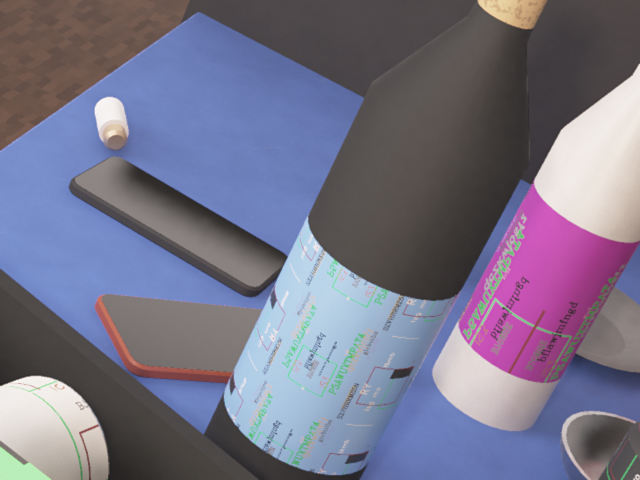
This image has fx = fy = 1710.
<question>Which has the larger distance to the camera, the spot at pixel (79, 80) or the spot at pixel (494, 402)?</question>
<answer>the spot at pixel (79, 80)</answer>
<question>How far away does the plug near (112, 123) sit from the point where this was shot? Answer in feet.</question>
<answer>~4.0 ft</answer>
<question>Depth of the phone near (180, 225) from the viewer? Answer in feet.</question>
<answer>~3.7 ft</answer>
<question>Let me know the depth of the spot at pixel (509, 209). Answer in feet.</question>
<answer>~4.7 ft</answer>
